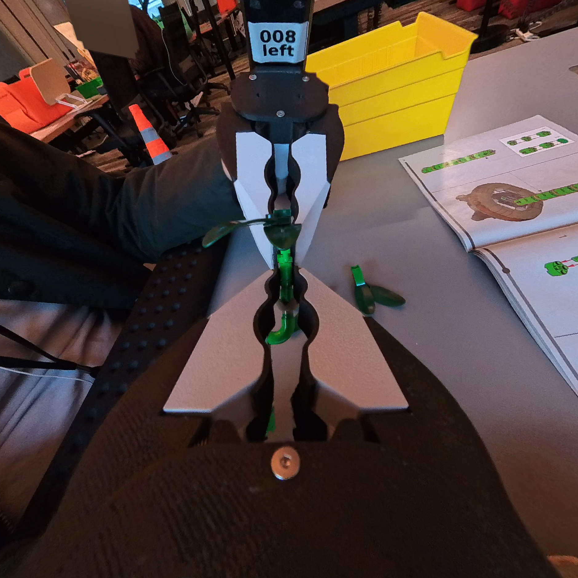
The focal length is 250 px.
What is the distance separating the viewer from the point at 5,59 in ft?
12.833

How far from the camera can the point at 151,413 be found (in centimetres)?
6.3

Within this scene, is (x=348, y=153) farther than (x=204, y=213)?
Yes

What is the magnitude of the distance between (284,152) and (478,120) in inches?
13.49

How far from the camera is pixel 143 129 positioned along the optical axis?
4.223ft

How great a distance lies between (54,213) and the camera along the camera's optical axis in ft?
1.013

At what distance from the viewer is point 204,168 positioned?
27.6 centimetres

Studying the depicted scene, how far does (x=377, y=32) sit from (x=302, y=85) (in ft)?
1.240

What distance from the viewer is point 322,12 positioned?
1.168 m

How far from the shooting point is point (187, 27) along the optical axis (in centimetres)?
318.5

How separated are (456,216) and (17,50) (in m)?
7.073

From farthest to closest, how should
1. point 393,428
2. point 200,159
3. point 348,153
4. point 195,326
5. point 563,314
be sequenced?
point 348,153 → point 200,159 → point 563,314 → point 195,326 → point 393,428

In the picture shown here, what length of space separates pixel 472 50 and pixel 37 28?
659.5 cm

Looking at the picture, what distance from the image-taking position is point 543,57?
1.347ft

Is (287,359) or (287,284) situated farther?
(287,359)

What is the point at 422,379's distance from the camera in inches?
2.81

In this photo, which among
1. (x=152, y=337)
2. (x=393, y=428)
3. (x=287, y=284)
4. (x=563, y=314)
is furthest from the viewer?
(x=152, y=337)

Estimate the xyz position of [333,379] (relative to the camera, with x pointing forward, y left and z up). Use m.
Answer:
(0.071, -0.013, -0.026)

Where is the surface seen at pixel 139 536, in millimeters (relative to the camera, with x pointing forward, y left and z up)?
(41, 25, -41)

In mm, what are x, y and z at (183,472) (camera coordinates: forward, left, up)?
(49, 21, -36)

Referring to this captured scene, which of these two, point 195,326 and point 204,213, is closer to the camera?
point 195,326

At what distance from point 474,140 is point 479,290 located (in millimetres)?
246

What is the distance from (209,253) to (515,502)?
0.329 m
